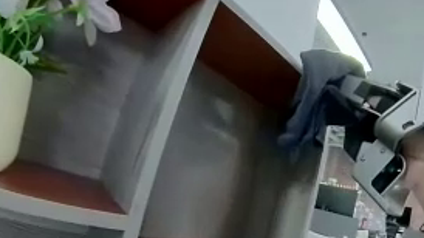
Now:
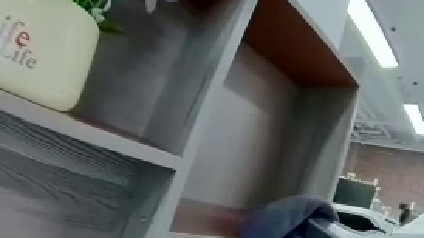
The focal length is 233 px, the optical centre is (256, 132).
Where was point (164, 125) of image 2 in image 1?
[117, 168]
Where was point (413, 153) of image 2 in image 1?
hidden
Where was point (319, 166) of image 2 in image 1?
[293, 188]
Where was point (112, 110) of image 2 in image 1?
[64, 153]
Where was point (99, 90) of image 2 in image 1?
[49, 132]
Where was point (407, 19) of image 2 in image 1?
[377, 24]
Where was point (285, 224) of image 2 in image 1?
out of view
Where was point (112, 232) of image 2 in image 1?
out of view
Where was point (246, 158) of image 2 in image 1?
[215, 188]
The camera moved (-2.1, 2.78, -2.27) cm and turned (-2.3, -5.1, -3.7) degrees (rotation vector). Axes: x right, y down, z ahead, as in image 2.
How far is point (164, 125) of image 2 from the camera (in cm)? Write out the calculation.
Match in image 1: (117, 168)
Lens distortion: too large to triangulate
Depth ≈ 24.1 cm
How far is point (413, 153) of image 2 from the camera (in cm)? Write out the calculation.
Match in image 1: hidden, so can't triangulate
Depth ≈ 420.9 cm
